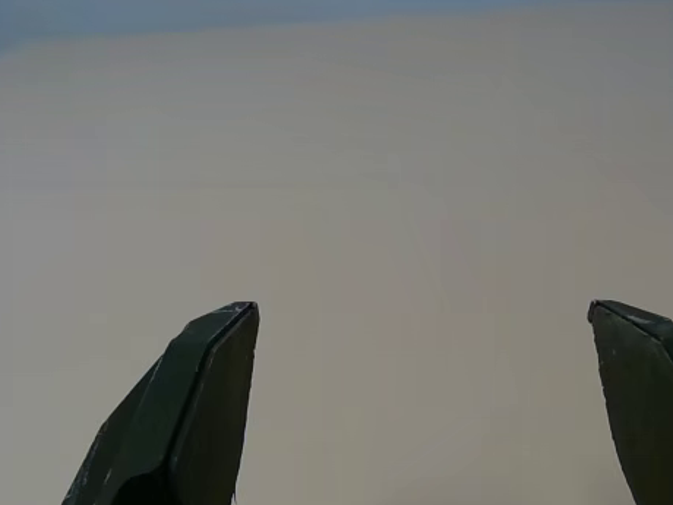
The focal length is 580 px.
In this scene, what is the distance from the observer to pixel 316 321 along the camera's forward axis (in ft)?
1.005

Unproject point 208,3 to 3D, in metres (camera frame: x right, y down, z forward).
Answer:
(-0.153, -0.300, 0.726)

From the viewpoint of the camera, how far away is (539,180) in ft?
1.295

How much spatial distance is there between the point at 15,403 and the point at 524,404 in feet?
0.794

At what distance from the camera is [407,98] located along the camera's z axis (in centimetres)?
55.0

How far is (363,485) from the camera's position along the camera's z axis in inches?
8.53

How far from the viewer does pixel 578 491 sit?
19.8 centimetres

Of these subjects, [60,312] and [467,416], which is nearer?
[467,416]

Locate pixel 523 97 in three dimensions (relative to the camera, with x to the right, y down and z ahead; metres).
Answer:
(0.168, -0.139, 0.515)

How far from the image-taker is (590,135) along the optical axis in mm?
439

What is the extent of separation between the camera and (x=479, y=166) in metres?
0.425

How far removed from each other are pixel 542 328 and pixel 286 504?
0.146 meters

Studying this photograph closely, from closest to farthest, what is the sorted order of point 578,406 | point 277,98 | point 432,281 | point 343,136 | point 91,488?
point 91,488
point 578,406
point 432,281
point 343,136
point 277,98

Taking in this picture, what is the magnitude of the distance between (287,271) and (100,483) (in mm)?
274

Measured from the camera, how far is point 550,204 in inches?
14.47

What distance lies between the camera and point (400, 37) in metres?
0.681

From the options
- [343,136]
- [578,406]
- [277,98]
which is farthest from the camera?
[277,98]

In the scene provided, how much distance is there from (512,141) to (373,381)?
0.266m

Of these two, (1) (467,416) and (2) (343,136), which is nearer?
(1) (467,416)

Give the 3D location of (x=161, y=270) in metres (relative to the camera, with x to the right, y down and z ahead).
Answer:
(-0.107, 0.011, 0.364)

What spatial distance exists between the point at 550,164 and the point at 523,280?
0.462 ft

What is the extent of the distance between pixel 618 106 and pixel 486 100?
0.367 ft

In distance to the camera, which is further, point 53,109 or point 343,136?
point 53,109
